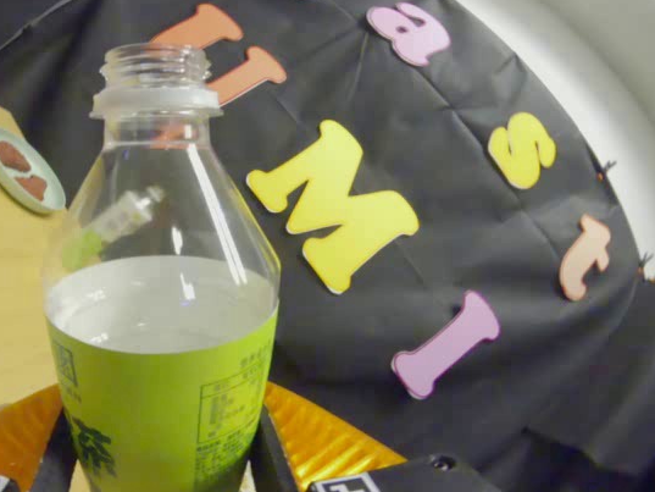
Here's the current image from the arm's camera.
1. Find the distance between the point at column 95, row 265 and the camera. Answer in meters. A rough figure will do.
Maybe 0.08 meters.
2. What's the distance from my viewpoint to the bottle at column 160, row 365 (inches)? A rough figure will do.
I'd say 3 inches.
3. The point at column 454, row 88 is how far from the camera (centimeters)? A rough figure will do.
Roughly 100 centimeters.
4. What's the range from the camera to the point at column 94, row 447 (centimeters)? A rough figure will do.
Estimated at 8 centimeters.
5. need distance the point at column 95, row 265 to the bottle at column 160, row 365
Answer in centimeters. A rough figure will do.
About 3 centimeters.
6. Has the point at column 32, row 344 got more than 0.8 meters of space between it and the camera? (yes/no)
no
